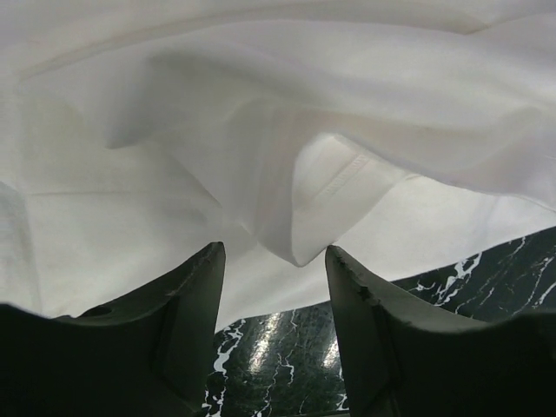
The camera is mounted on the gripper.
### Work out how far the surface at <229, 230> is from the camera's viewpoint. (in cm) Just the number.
15.6

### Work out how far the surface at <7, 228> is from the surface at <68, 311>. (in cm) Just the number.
4.4

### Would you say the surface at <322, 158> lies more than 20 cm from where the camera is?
No.

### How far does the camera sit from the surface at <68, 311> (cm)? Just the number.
15.1

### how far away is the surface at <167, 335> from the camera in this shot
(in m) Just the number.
0.077

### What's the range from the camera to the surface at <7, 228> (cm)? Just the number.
13.1

